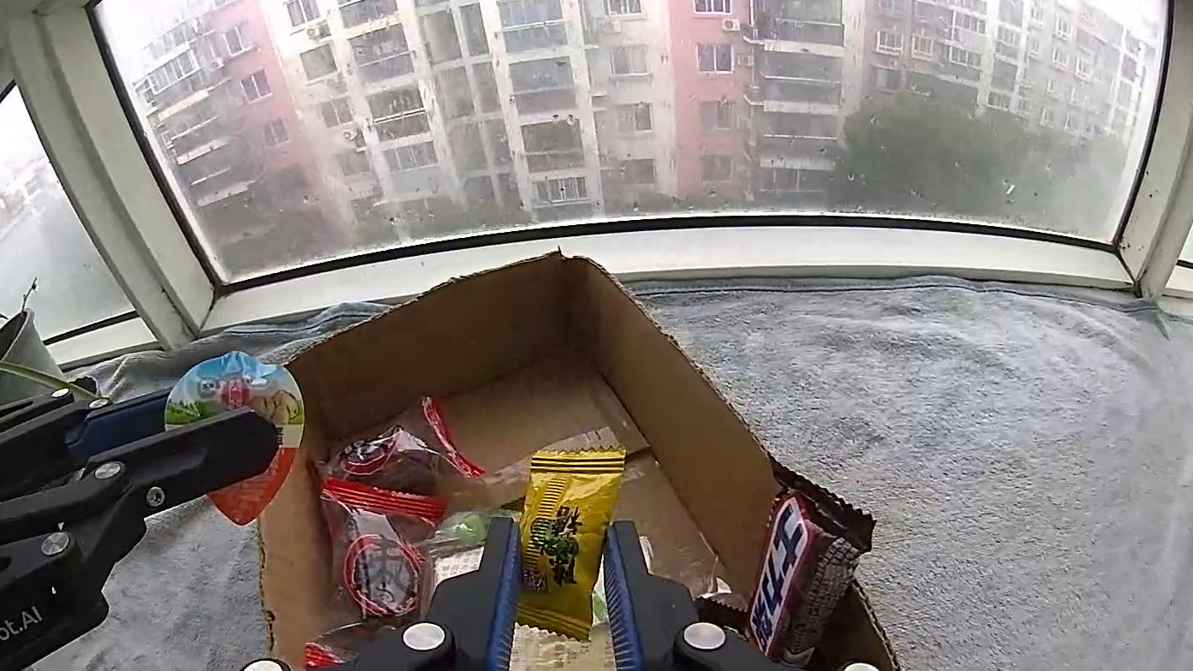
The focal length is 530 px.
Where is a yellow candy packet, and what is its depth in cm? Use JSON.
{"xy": [574, 489], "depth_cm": 12.5}
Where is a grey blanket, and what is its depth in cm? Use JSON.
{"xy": [1002, 430], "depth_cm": 21.2}
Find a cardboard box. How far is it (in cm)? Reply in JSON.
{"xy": [535, 353], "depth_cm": 28.4}
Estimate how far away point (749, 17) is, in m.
0.23
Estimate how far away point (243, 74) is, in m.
0.25
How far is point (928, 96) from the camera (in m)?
0.24
